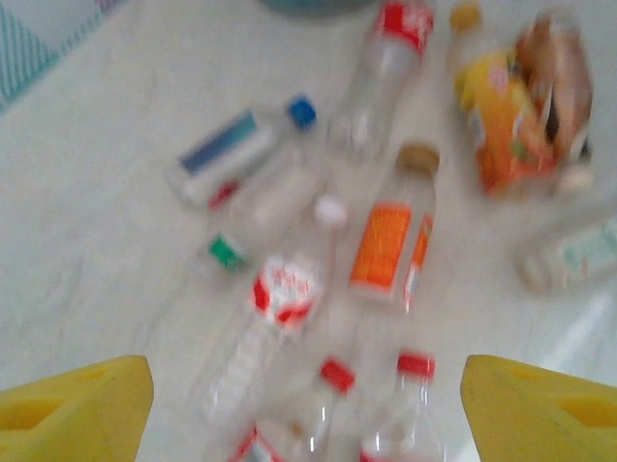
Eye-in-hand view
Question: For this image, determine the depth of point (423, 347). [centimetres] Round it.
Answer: 35 cm

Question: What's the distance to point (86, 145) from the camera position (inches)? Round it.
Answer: 18 in

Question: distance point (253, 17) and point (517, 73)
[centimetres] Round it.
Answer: 31 cm

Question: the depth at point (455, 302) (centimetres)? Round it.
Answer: 36 cm

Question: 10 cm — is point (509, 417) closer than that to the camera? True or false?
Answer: True

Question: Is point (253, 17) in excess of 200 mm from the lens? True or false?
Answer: True

